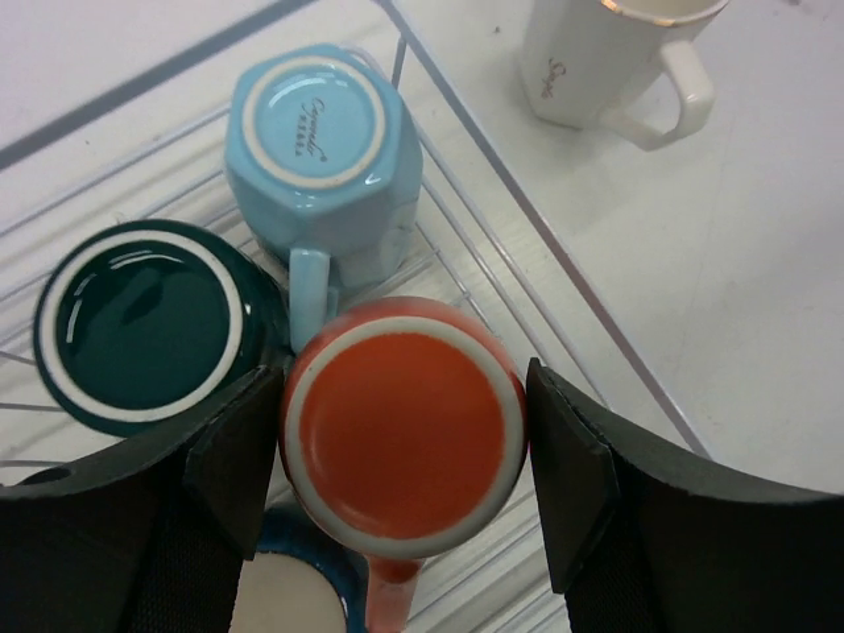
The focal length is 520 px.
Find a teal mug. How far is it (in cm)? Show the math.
Location: (156, 313)
Endpoints: (41, 378), (250, 261)
Size in the image = √((250 − 41)² + (378 − 261)²) = 240 px
True size ≈ 8.1 cm
Distance from the camera = focal length × true size / size in the image = 520 × 8.1 / 240 = 17.6 cm
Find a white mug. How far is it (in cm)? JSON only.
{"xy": [594, 53], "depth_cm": 23.0}
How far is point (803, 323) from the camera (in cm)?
30.5
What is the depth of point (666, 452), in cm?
8.4
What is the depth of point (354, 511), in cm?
12.0
